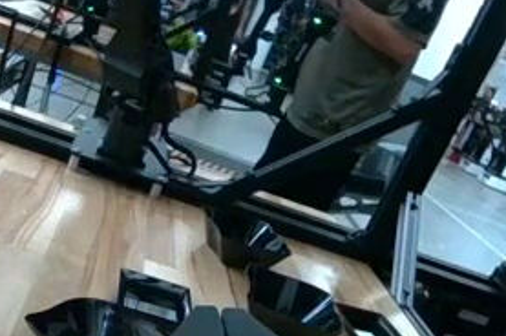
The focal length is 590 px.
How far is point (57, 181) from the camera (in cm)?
69.8
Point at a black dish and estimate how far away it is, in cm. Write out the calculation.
Location: (293, 307)
Endpoints: (250, 284), (335, 335)
Size in pixels = √((335 - 250)² + (335 - 284)²) = 99 px
Physical size ≈ 9.2 cm
Depth = focal length · physical size / size in pixels = 590 · 9.2 / 99 = 54.8 cm
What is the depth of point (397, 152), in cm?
85.7
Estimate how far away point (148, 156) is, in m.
0.838
